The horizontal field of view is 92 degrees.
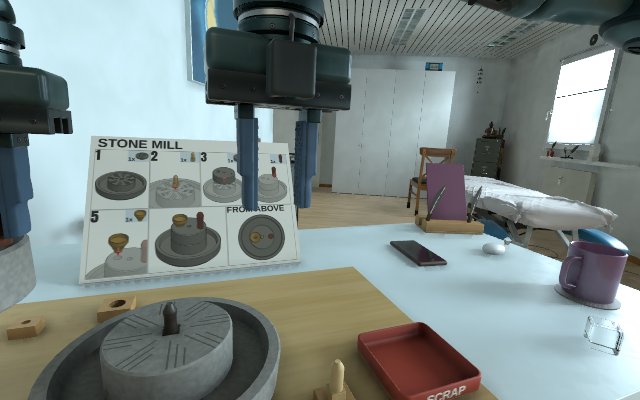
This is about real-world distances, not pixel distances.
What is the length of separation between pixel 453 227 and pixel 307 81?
2.981 feet

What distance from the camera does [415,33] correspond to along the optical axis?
4.497 meters

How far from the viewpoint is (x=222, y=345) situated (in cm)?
31.1

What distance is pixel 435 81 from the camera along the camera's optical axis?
5196 millimetres

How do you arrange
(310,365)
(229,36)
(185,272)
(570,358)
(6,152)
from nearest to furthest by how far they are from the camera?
(229,36)
(6,152)
(310,365)
(570,358)
(185,272)

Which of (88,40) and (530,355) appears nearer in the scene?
(530,355)

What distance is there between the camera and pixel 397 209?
15.442ft

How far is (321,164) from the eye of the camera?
6292 mm

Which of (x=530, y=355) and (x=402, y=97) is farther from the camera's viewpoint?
(x=402, y=97)

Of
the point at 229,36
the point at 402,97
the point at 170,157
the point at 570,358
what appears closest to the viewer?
the point at 229,36

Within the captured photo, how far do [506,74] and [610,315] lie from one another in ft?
20.773

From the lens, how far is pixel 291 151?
6051 millimetres

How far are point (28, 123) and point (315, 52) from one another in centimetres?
21.8

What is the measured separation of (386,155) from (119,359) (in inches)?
216.00

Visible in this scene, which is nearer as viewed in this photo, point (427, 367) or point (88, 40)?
point (427, 367)

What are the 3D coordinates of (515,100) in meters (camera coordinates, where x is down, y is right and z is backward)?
(-1.707, 3.354, -5.343)

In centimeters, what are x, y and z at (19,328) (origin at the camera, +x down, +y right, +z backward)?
(16.6, -38.8, -40.2)

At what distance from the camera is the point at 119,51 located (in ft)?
3.687

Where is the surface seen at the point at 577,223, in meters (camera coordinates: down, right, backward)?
(0.142, 1.552, -1.876)

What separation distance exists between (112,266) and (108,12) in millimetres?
959

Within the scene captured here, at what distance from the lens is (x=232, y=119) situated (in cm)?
222.6

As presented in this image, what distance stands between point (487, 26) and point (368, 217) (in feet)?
9.683

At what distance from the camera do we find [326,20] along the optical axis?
4.414 m
